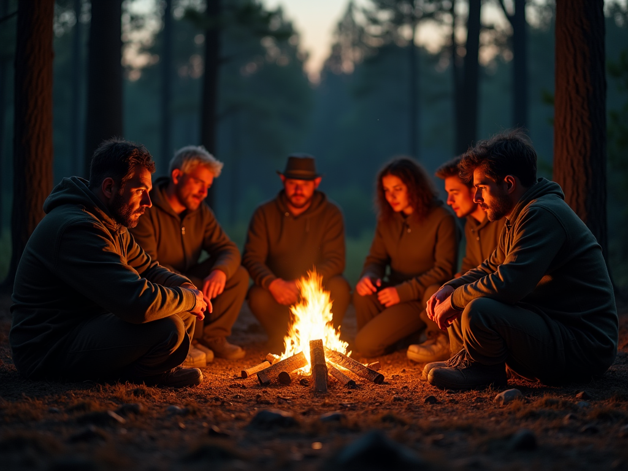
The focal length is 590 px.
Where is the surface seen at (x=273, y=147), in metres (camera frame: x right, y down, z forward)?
(-2.40, -5.27, 35.38)

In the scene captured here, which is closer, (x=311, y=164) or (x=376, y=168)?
(x=311, y=164)

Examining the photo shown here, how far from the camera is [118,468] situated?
93.6 inches

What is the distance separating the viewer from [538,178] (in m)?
4.37

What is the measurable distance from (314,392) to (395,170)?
100 inches

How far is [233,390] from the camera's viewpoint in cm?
428

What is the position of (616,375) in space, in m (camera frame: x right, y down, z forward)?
(2.28, 1.06, 4.46)

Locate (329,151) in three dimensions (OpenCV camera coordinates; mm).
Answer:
(1350, -7225, 51000)

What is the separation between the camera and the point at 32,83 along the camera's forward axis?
7.55 m

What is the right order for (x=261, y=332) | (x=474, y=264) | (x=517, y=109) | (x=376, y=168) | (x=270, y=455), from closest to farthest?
(x=270, y=455)
(x=474, y=264)
(x=261, y=332)
(x=517, y=109)
(x=376, y=168)

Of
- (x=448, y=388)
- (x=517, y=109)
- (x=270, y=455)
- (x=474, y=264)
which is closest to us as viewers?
(x=270, y=455)

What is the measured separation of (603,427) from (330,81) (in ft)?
205

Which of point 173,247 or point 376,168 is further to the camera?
point 376,168

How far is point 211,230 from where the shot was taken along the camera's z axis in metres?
6.16

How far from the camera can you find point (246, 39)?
26.1 metres

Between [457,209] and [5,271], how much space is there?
8467 millimetres

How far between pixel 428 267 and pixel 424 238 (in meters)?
0.31

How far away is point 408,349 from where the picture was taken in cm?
566

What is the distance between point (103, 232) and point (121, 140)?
3.34 ft

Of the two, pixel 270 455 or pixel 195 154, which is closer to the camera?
pixel 270 455

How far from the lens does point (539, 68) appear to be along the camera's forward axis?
36531mm

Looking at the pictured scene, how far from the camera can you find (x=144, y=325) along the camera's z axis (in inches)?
158

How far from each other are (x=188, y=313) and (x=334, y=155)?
4484cm
